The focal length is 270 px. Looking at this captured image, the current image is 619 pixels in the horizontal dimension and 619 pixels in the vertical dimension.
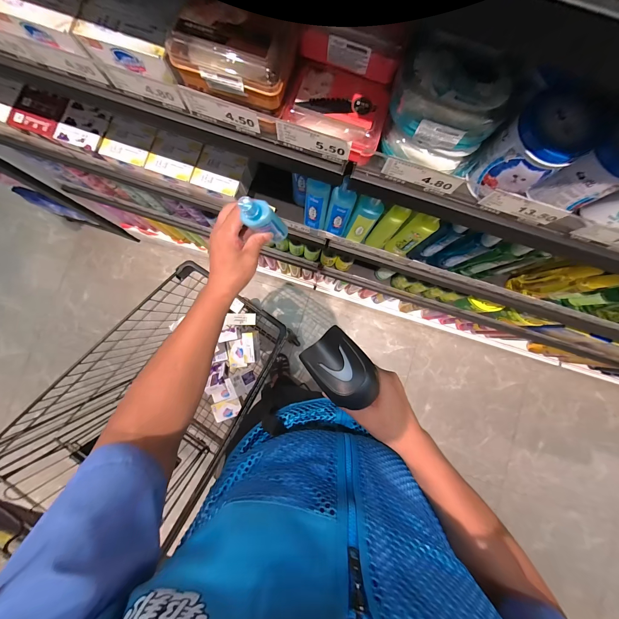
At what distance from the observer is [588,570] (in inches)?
47.68

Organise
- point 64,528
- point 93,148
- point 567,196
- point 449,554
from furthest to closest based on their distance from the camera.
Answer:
point 93,148 > point 567,196 > point 449,554 > point 64,528

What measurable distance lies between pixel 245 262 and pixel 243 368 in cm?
60.5

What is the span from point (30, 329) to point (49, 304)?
0.461ft

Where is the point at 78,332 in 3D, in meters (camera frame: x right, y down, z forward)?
(-1.112, 0.112, 1.281)

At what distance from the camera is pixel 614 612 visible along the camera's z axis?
114.5cm

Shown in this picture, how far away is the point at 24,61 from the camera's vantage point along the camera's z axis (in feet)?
1.091

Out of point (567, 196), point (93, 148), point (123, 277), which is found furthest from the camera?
point (123, 277)

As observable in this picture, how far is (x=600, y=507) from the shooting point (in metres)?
1.283

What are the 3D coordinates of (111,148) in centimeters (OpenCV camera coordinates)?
(-40.4, -32.9, 54.4)

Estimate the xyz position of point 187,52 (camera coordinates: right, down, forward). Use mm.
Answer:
(-125, -263, 273)

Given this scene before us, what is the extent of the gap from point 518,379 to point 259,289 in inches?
53.27

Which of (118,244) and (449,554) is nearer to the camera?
(449,554)

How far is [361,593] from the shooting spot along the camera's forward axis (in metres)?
0.192

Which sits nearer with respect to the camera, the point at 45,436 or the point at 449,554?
the point at 449,554

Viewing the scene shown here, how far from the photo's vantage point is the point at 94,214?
1.054m

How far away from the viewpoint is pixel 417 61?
0.255m

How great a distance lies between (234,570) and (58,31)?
0.529 meters

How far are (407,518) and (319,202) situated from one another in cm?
46.8

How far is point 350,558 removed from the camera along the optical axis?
21.3cm

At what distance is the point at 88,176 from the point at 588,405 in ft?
7.232

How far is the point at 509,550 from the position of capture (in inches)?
11.96

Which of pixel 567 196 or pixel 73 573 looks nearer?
pixel 73 573
